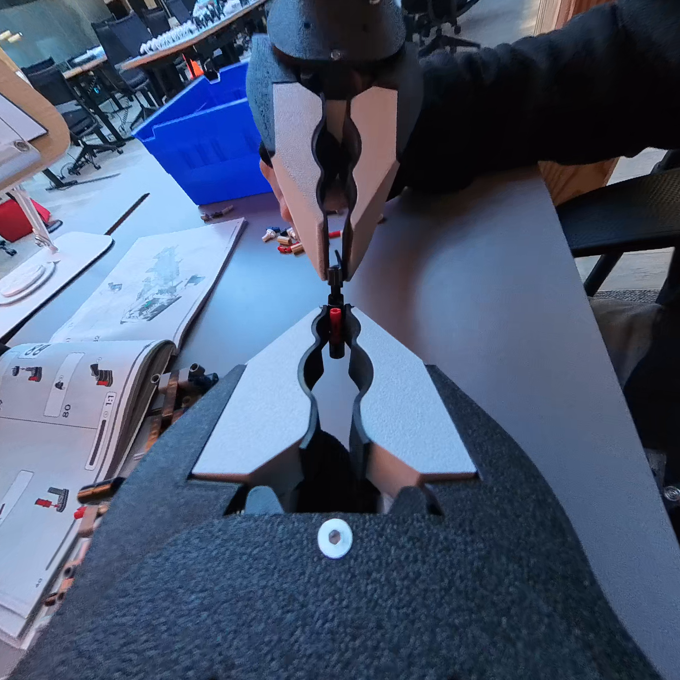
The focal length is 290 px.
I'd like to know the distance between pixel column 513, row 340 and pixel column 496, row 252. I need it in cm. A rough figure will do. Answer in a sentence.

The actual distance between pixel column 513, row 340 and pixel column 496, row 252 is close to 9 cm.

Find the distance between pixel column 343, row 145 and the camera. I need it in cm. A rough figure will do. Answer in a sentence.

The z-distance from the camera to pixel column 343, row 145 is 18 cm.

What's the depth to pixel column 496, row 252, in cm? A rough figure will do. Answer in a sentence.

Judging by eye, pixel column 496, row 252 is 23 cm from the camera.

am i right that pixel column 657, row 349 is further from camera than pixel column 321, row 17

Yes.

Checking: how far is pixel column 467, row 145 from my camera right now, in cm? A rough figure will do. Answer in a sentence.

The depth of pixel column 467, row 145 is 26 cm.

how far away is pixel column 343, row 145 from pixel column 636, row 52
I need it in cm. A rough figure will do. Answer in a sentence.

The straight-line distance between pixel column 636, row 52 and pixel column 343, row 145 is 23 cm.

